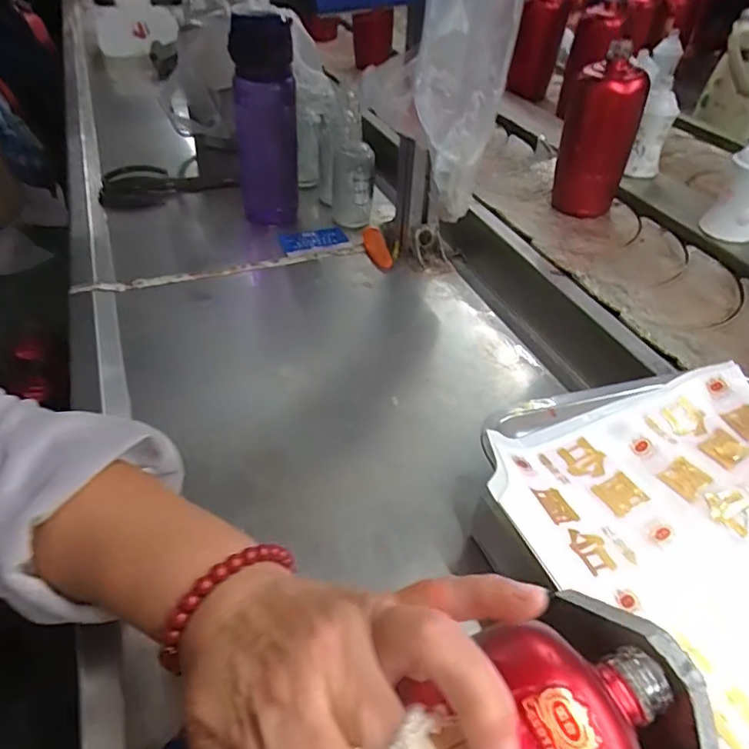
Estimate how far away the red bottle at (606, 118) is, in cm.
66.8
